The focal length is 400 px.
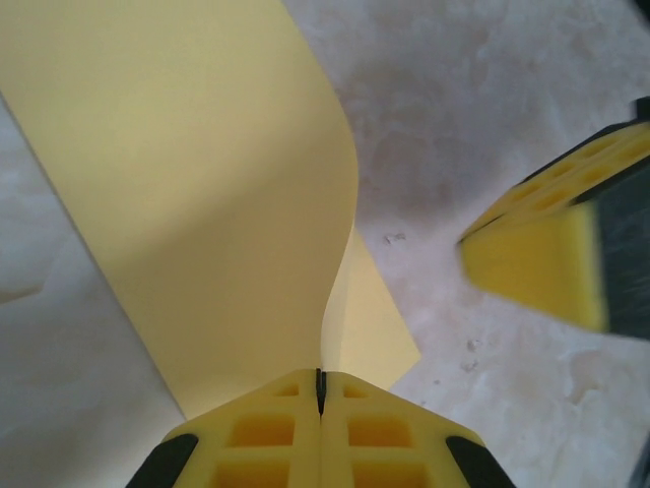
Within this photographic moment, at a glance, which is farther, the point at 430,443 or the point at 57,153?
the point at 57,153

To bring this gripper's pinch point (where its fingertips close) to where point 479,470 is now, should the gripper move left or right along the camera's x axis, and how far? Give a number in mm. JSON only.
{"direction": "right", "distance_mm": 22}

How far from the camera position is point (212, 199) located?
5.88 inches

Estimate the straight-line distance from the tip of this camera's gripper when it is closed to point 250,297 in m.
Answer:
0.06

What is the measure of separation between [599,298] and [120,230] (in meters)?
0.14

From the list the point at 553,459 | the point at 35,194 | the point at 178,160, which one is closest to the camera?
the point at 35,194

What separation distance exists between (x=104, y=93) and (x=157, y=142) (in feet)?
0.08

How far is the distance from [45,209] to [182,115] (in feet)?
0.19

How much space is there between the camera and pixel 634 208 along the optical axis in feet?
0.30

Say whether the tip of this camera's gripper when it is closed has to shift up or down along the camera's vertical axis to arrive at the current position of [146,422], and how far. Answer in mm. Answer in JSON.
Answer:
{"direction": "down", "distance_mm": 21}

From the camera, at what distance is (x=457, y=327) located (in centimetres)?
19.9

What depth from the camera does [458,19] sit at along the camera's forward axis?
0.24m

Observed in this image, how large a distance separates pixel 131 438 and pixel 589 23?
0.44 metres

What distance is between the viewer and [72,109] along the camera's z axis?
0.431ft

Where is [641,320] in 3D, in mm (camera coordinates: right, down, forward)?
(80, 18, 98)

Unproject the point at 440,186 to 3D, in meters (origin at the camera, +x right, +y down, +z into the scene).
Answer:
(0.064, -0.032, 0.210)

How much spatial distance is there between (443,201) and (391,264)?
5.1 cm

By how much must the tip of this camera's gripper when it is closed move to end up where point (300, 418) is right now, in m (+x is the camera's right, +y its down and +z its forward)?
(-0.004, -0.004, -0.024)

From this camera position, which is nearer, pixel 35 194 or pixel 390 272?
pixel 35 194

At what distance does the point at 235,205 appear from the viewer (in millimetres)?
153

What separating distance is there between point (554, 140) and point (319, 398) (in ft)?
0.91

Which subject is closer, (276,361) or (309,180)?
(276,361)

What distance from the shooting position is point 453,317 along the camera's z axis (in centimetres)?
19.9

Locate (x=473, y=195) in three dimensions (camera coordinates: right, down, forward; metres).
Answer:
(0.087, -0.029, 0.223)

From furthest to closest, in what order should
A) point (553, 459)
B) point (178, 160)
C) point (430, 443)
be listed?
point (553, 459), point (178, 160), point (430, 443)

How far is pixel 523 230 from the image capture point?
10.6 centimetres

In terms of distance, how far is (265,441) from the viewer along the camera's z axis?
73mm
